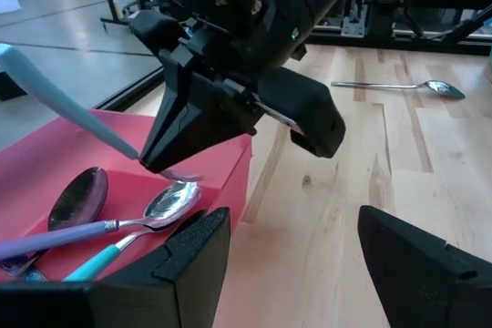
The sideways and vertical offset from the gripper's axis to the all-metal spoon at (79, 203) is 168 millimetres to the left and 58 millimetres down.
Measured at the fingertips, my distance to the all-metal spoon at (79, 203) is 216 millimetres.
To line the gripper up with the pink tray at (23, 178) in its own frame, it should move 224 millimetres to the left and 41 millimetres down.
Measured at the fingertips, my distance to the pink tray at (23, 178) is 266 millimetres.
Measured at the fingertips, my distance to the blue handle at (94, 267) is 169 millimetres.
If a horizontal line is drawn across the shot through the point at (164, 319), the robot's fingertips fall above it.
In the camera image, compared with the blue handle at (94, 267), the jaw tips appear higher.
